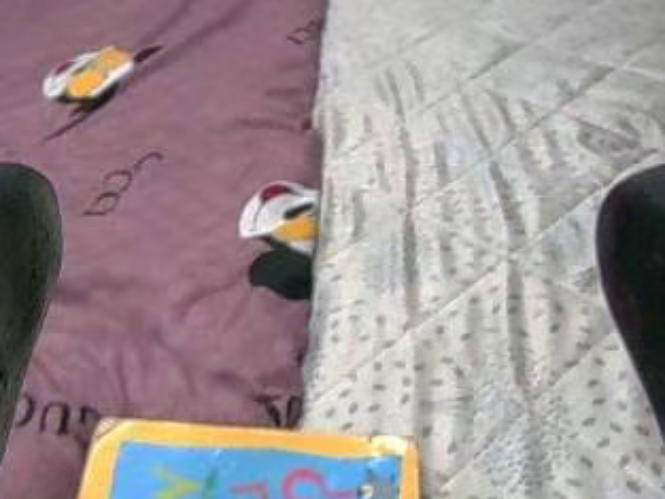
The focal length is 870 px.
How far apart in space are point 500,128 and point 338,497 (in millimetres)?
390

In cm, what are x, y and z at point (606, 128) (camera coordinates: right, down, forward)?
(22.8, -10.3, 73.2)

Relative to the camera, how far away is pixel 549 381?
0.540m

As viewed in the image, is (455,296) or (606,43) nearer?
(455,296)

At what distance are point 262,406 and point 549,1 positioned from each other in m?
0.604

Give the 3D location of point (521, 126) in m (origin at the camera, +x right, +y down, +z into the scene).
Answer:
(0.161, -0.107, 0.747)

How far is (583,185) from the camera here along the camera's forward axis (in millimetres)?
675

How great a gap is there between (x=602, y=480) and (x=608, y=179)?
0.271 metres

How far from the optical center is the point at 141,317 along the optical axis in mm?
571

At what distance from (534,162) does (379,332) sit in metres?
0.219

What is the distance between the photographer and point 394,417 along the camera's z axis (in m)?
0.531

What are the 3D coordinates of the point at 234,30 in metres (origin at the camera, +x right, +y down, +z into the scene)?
(-0.103, -0.229, 0.881)

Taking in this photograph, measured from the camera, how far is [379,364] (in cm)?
56.3

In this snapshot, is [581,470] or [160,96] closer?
[581,470]

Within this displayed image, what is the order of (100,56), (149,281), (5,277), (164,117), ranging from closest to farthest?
(5,277), (149,281), (164,117), (100,56)

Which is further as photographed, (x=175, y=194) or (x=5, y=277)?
(x=175, y=194)

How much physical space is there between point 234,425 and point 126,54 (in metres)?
0.499

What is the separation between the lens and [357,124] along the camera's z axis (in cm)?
77.2

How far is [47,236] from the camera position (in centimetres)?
10.0

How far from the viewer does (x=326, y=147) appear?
29.55 inches

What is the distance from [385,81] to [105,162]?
0.279m

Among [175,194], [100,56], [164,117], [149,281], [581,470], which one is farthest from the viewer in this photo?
[100,56]

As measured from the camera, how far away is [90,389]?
506 mm
